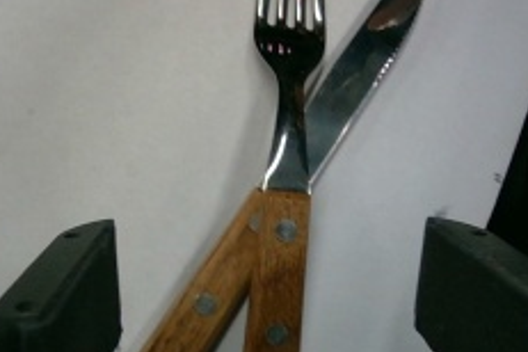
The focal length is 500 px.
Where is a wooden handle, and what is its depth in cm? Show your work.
Position in the image: (273, 332)
Edges: (245, 339), (297, 344)
Span in pixels = √((297 - 245)² + (344 - 339)²) = 52 px
Physical span ≈ 1.3 cm
Distance = focal length · physical span / span in pixels = 500 · 1.3 / 52 = 12.5 cm
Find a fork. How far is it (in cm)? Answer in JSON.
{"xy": [289, 28], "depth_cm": 16.5}
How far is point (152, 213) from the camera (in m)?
0.149
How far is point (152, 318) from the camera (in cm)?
14.1
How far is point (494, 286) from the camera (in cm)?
7.9
